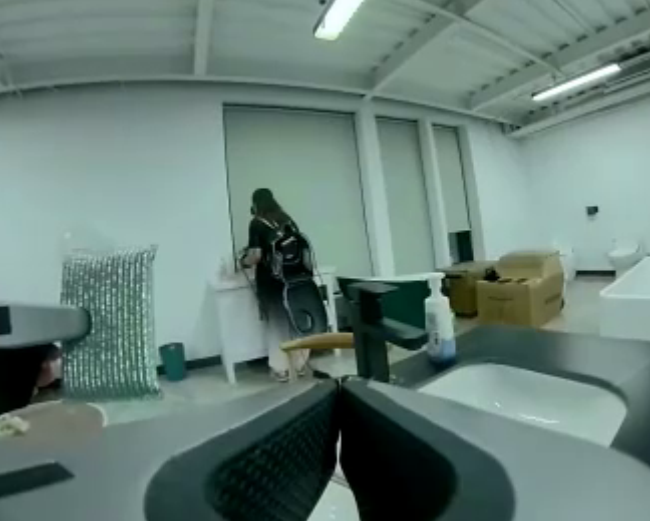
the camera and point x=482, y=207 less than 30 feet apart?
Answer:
yes
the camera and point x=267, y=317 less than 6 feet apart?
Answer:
no
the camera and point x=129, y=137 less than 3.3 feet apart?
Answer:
no
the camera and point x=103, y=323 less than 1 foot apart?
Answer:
yes
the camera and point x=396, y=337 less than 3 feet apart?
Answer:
yes
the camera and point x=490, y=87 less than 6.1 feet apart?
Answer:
no
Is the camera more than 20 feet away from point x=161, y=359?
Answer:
no
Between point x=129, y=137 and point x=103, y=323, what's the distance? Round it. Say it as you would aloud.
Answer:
ten feet
